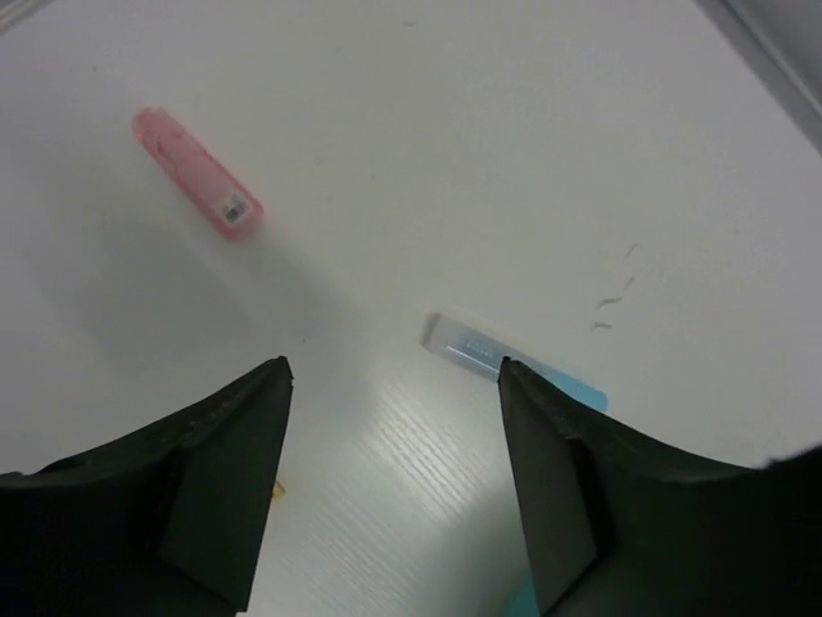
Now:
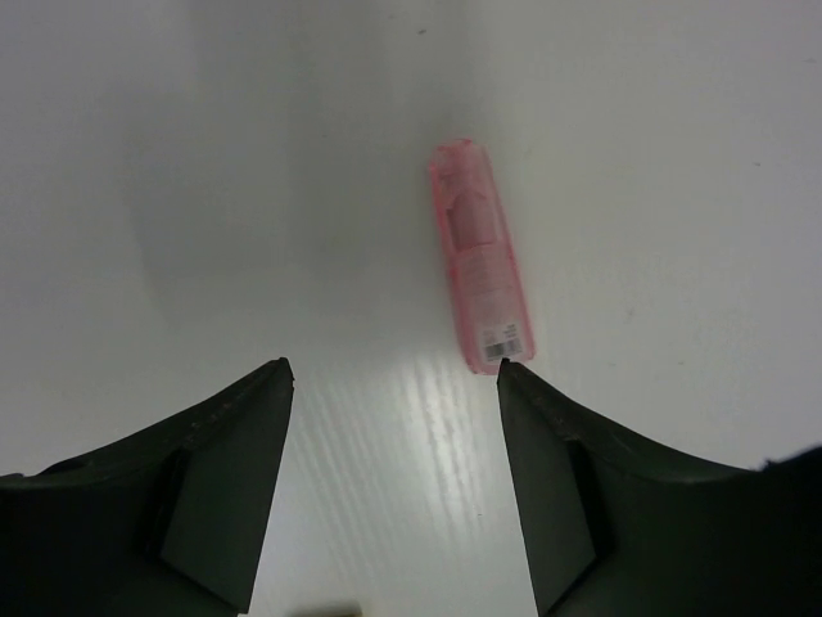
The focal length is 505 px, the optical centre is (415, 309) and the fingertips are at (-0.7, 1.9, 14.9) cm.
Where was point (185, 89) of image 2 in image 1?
out of view
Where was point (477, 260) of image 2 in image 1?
[193, 169]
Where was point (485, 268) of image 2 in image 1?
[198, 170]
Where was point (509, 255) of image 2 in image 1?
[210, 158]
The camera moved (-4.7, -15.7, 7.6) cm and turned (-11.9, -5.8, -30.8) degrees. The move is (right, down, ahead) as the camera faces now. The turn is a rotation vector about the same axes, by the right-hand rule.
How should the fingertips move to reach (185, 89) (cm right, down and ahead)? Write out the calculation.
Same point in image 1: out of view, so can't triangulate
Estimated depth ≈ 16.6 cm
Right of the camera ≈ -7.7 cm
Down from the camera ≈ -7.3 cm
Offset = (right, down, depth) − fingertips = (-7.7, -7.3, 16.6) − (-0.7, 1.9, 14.9) = (-7.0, -9.2, 1.7) cm
Between the fingers? no
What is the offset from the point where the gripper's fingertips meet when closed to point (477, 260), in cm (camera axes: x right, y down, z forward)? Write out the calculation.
Same point in image 1: (193, 169)
Lens distortion: small
Corrected for the turn = (193, 169) rotated by (11.9, 5.8, 30.8) degrees = (367, -33)
Shift in y = -33 − 260 = -293 px
Pixels from centre = -33 − 309 = -342 px
Depth = (focal length × move down − pixels from centre × move ahead) ÷ shift = (505 × (-15.7) − (-342) × 7.6) ÷ (-293) = (-7928.5 − (-2599.2)) ÷ (-293) = -5329.3 ÷ (-293) = 18.2 cm
Right of the camera = (x − centre x) × depth ÷ focal length = (477 − 415) × 18.2 ÷ 505 = 2.2 cm
Down from the camera = (y − centre y) × depth ÷ focal length = (260 − 309) × 18.2 ÷ 505 = -1.8 cm
Offset = (right, down, depth) − fingertips = (2.2, -1.8, 18.2) − (-0.7, 1.9, 14.9) = (2.9, -3.7, 3.3) cm
Between the fingers? no
